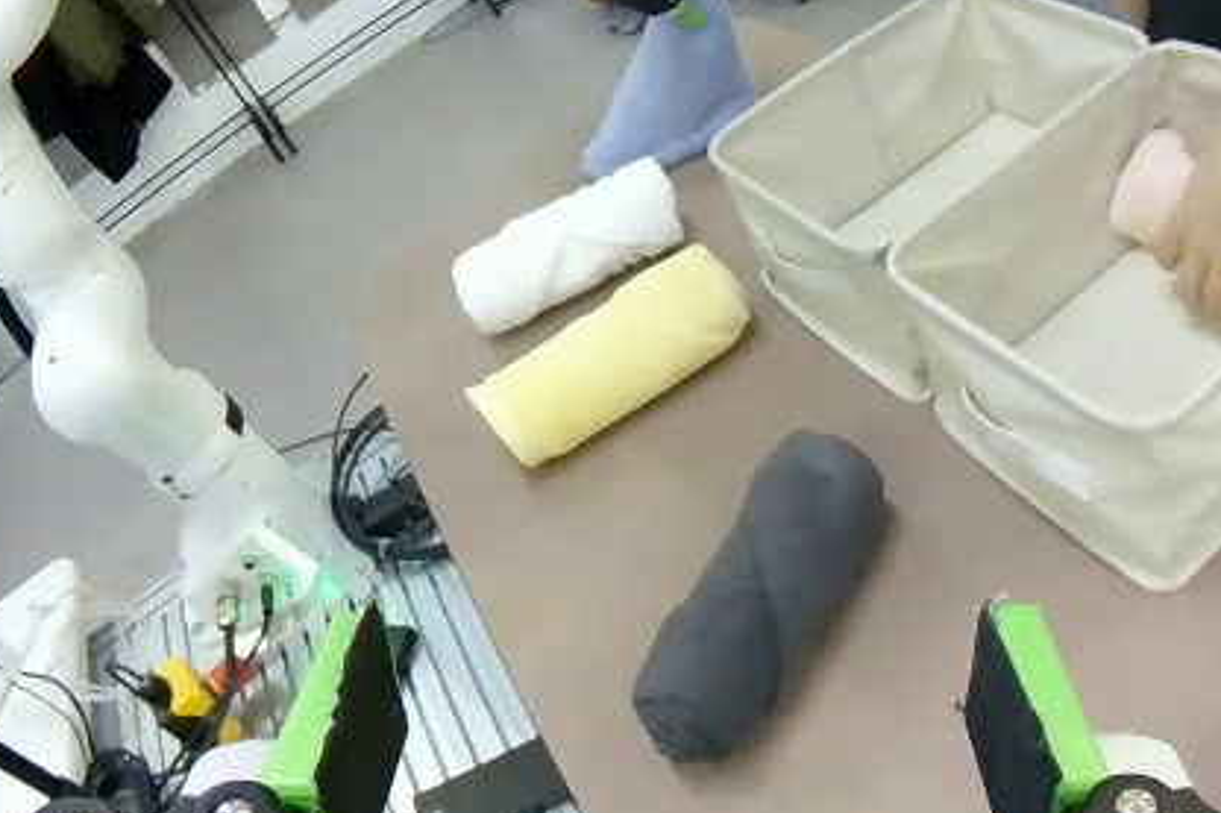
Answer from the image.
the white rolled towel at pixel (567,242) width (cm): 8.4
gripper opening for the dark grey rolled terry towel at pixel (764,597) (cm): 8.1
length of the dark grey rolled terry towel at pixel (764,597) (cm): 21.2
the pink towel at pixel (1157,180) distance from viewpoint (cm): 66.6
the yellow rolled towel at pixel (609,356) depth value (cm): 79.3
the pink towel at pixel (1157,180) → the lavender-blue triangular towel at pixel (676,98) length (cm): 49.5
